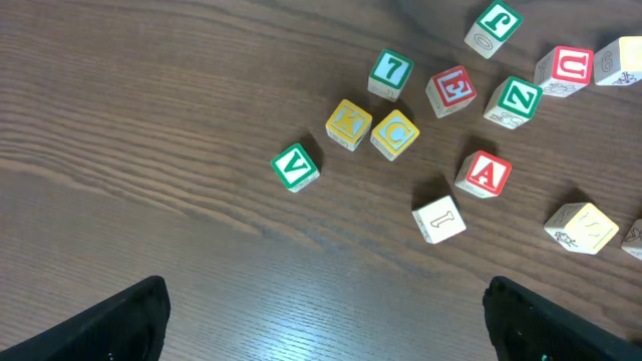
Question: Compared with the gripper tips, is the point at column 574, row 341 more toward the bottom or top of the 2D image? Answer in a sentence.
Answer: The point at column 574, row 341 is nearer the bottom of the 2D image than the gripper tips.

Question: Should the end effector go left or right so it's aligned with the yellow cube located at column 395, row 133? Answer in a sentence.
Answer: Relative to the end effector, the yellow cube located at column 395, row 133 falls on the right.

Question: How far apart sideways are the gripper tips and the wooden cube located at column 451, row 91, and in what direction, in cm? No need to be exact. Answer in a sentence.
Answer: Lining my fingers up with the wooden cube located at column 451, row 91 takes a sideways move of 11 cm to the right.

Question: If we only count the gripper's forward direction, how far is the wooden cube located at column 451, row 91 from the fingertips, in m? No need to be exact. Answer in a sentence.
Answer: Along where the gripper points, the separation between its tips and the wooden cube located at column 451, row 91 is 0.21 m.

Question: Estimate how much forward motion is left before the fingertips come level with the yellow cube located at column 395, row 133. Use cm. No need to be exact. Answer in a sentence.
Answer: The forward distance from the fingertips along the gripper's pointing direction to the yellow cube located at column 395, row 133 is 19 cm.

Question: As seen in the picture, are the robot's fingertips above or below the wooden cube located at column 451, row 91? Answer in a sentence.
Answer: In the picture, the robot's fingertips are below the wooden cube located at column 451, row 91.

